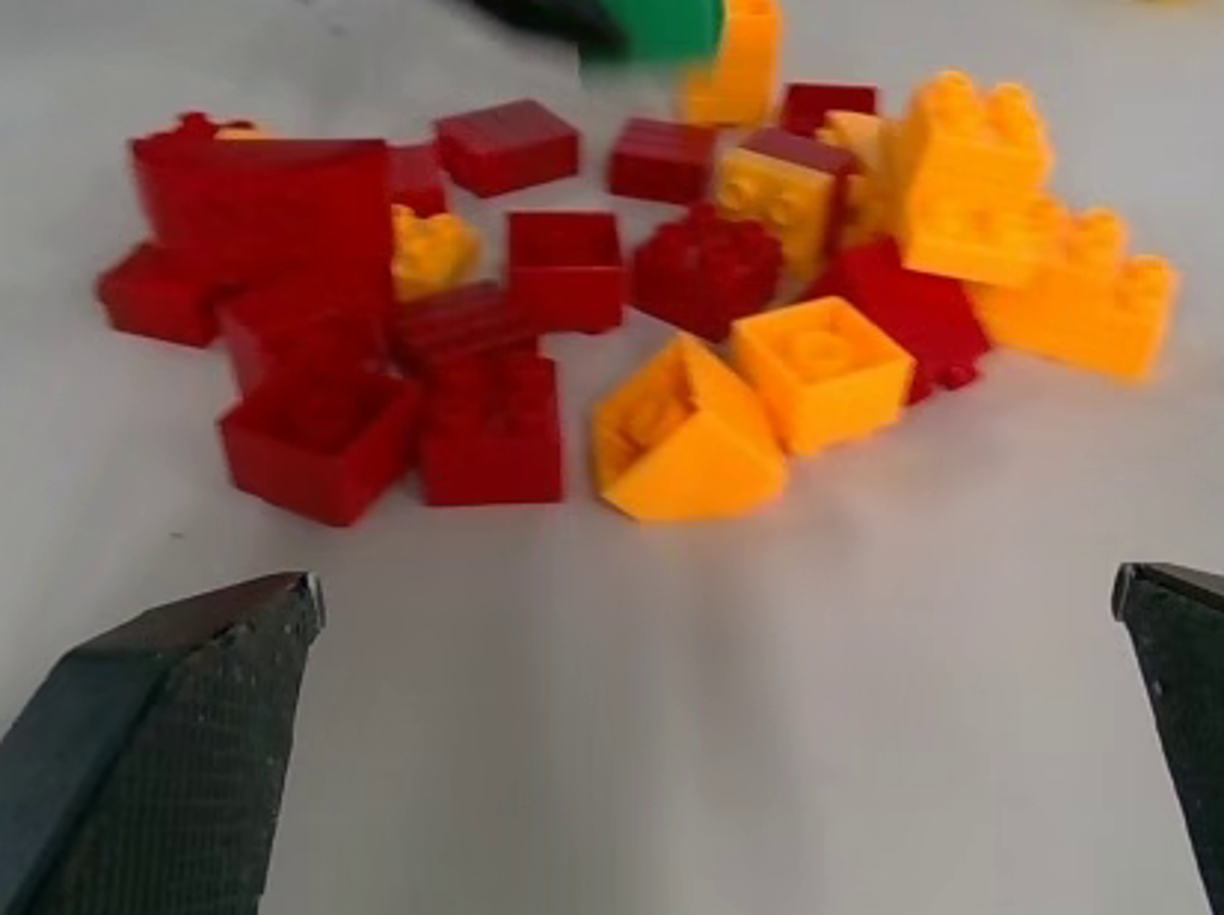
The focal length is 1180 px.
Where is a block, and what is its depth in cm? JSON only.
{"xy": [828, 374], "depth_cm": 26.6}
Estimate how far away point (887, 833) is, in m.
0.20
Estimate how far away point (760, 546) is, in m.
0.25
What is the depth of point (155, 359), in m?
0.28
